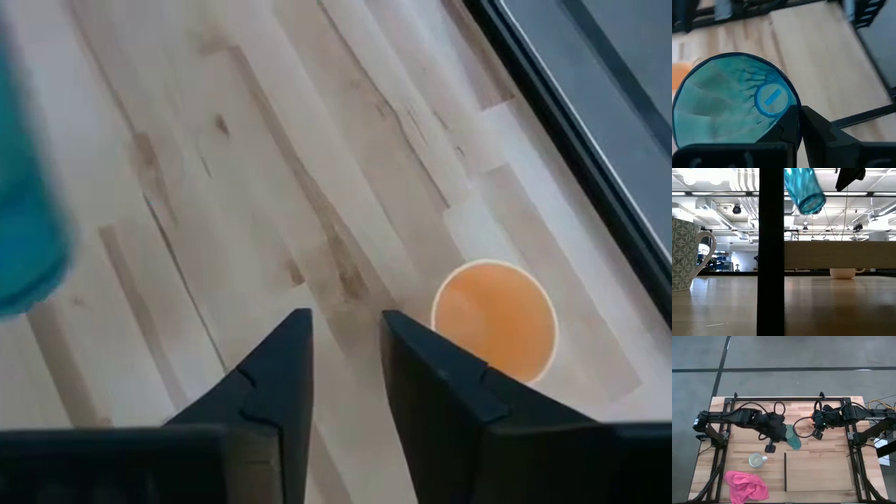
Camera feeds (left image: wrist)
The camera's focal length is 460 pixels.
### I need the distance from the fingertips to the orange mug at (495,321).
~27.6 cm

